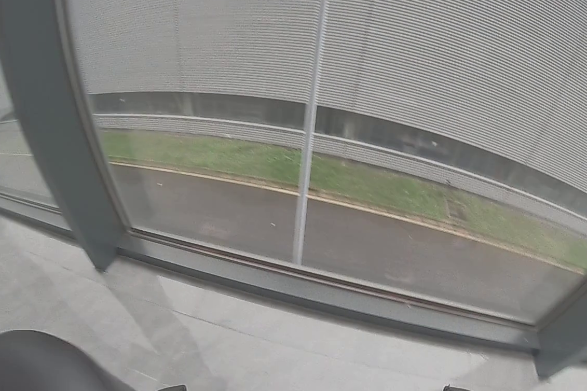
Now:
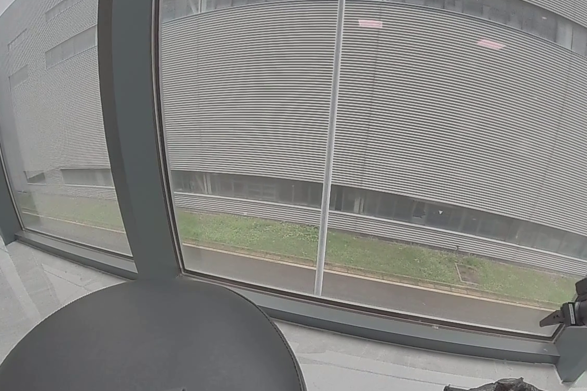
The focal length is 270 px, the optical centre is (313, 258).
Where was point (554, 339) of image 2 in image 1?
[538, 328]
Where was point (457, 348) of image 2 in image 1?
[431, 332]
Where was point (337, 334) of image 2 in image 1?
[296, 308]
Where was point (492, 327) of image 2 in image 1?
[473, 310]
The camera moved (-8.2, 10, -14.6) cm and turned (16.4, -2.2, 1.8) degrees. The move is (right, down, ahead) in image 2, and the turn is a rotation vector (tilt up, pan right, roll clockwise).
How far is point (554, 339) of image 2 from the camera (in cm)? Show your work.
In image 1: (538, 328)
Lens distortion: too large to triangulate
Estimated depth ~ 71.3 cm
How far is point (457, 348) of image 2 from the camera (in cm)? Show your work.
In image 1: (431, 332)
Lens distortion: too large to triangulate
Estimated depth ~ 73.2 cm
